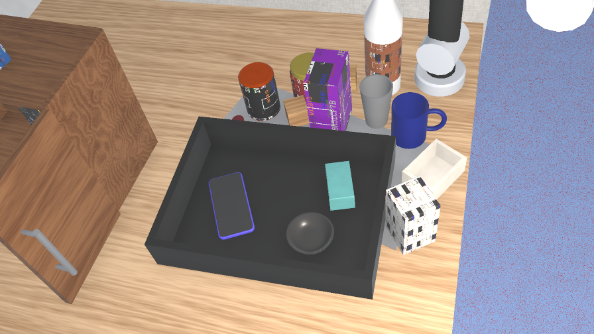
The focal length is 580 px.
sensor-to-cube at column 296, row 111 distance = 120.5cm
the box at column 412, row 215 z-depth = 94.0cm
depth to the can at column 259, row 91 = 118.2cm
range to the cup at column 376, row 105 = 114.3cm
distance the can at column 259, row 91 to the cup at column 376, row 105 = 23.7cm
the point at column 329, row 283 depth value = 97.6cm
